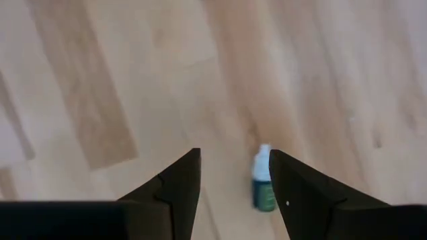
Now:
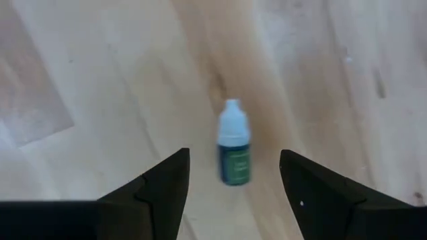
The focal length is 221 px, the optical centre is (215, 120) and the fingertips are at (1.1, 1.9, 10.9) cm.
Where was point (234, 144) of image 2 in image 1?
[265, 179]
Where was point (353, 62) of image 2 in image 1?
[356, 119]
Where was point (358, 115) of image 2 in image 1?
[360, 161]
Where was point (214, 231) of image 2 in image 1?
out of view
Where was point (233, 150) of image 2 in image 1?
[264, 183]
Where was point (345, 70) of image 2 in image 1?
[350, 126]
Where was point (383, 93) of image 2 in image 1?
[379, 145]
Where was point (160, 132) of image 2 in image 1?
[208, 167]
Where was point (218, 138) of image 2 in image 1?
[252, 174]
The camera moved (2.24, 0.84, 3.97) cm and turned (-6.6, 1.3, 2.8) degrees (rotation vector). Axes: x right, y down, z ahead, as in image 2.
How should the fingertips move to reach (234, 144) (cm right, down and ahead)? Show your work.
Same point in image 1: (265, 179)
Lens distortion: small
With the camera's turn undone = (265, 179) rotated by (6.6, -1.3, -2.8) degrees = (261, 150)
Parallax in x = 261 − 234 = 27 px
Pixels from centre = 261 − 215 = 46 px
Depth = (focal length × move right − pixels from centre × move ahead) ÷ parallax = (221 × 2.24 − 46 × 3.97) ÷ 27 = (495.04 − 182.62) ÷ 27 = 312.42 ÷ 27 = 11.6 cm
Right of the camera = (x − centre x) × depth ÷ focal length = (234 − 215) × 11.6 ÷ 221 = 1.0 cm
Down from the camera = (y − centre y) × depth ÷ focal length = (144 − 120) × 11.6 ÷ 221 = 1.3 cm
From the fingertips = (right, down, depth) − fingertips = (1.0, 1.3, 11.6) − (1.1, 1.9, 10.9) = (-0.1, -0.6, 0.7) cm
Between the fingers? maybe
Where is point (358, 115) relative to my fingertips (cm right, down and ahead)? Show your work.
Same point in image 1: (360, 161)
Lens distortion: small
With the camera's turn undone = (360, 161) rotated by (6.6, -1.3, -2.8) degrees = (352, 128)
Parallax in y = 128 − 115 = 13 px
Pixels from centre = 128 − 120 = 8 px
Depth = (focal length × move down − pixels from centre × move ahead) ÷ parallax = (221 × 0.84 − 8 × 3.97) ÷ 13 = (185.64 − 31.76) ÷ 13 = 153.88 ÷ 13 = 11.8 cm
Right of the camera = (x − centre x) × depth ÷ focal length = (358 − 215) × 11.8 ÷ 221 = 7.6 cm
Down from the camera = (y − centre y) × depth ÷ focal length = (115 − 120) × 11.8 ÷ 221 = -0.3 cm
From the fingertips = (right, down, depth) − fingertips = (7.6, -0.3, 11.8) − (1.1, 1.9, 10.9) = (6.5, -2.2, 0.9) cm
Between the fingers? no
